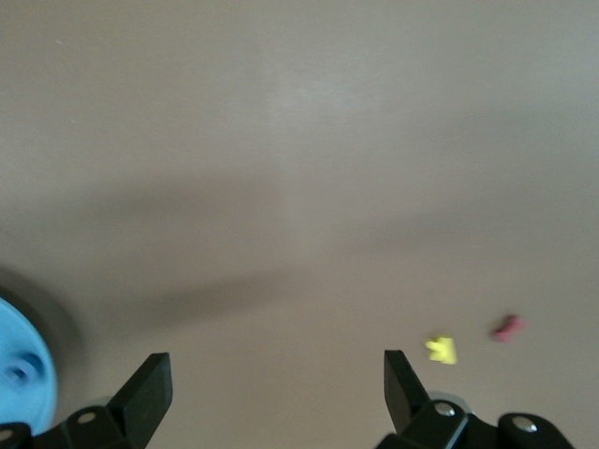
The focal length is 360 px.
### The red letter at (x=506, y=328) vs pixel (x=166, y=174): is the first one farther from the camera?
yes

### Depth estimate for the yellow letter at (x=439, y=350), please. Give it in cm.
Estimated at 38.7 centimeters.

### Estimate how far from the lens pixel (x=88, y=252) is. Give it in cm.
Maybe 30.7 centimeters.

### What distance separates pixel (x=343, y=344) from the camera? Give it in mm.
Around 370 millimeters.

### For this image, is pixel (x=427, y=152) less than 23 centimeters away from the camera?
no

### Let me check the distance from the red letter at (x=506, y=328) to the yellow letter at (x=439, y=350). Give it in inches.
Around 3.2 inches, point to point.

